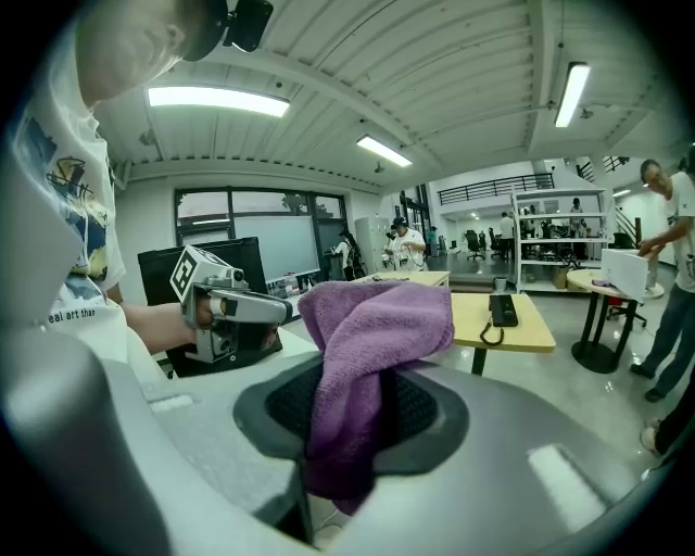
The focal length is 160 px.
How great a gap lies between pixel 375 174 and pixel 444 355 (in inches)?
152.04

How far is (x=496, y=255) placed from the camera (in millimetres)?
5099

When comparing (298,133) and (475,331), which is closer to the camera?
(475,331)

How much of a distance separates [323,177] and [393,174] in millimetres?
1745

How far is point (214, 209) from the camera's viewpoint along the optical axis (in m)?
2.201

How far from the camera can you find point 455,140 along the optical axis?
2.124m

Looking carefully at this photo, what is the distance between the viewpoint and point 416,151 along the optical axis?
2328 mm

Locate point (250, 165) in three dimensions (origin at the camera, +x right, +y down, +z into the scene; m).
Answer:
(-1.686, -1.815, 2.185)

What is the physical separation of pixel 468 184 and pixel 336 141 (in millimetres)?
7865

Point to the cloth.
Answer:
(363, 348)

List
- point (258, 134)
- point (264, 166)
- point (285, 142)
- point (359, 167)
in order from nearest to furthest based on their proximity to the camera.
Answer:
point (258, 134)
point (285, 142)
point (264, 166)
point (359, 167)

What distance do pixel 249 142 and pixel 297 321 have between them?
9.762 ft

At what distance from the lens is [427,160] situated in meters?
2.621

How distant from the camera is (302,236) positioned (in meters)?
3.338

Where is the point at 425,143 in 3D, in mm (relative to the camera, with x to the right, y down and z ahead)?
(1288, -2314, 2318)

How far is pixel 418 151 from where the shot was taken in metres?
2.319

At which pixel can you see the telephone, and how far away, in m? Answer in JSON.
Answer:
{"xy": [504, 312], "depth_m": 0.596}

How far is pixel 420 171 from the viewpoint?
345.5 centimetres

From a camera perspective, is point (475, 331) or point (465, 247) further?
point (465, 247)
